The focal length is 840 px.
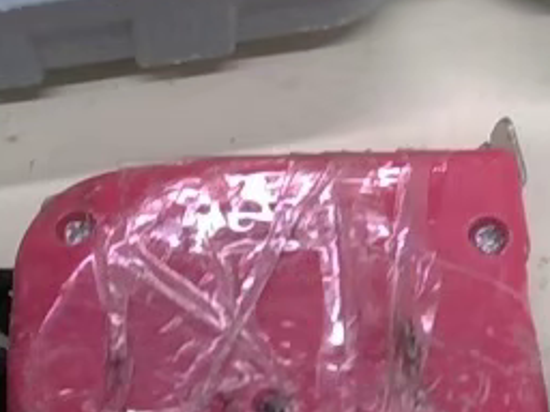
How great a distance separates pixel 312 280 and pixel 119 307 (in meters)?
0.020

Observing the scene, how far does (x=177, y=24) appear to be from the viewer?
105 mm

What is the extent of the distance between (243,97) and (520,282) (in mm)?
47

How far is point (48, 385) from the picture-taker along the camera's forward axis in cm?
8.0

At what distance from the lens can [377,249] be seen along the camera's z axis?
87 millimetres

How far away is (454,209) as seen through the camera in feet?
0.294

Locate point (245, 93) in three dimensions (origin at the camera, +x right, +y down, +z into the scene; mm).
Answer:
(-4, -15, 117)

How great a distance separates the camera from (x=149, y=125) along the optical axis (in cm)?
11.5

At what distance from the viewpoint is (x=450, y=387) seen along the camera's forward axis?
83 mm

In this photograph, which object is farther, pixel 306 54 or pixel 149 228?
pixel 306 54

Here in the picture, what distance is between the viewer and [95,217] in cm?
8.7

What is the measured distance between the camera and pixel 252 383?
3.18 inches

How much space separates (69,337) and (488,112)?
0.219 ft

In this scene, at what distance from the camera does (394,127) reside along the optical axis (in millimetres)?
117

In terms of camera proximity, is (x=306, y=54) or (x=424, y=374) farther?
(x=306, y=54)

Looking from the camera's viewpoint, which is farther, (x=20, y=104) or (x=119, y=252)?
(x=20, y=104)

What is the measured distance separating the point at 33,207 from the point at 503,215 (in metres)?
0.059

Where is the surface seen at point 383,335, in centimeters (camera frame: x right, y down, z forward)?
(1.1, 1.3, 8.3)

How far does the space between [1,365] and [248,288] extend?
33 millimetres

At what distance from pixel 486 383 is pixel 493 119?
0.154ft

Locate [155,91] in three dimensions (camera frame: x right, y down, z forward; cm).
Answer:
(-1.6, -1.5, 11.7)
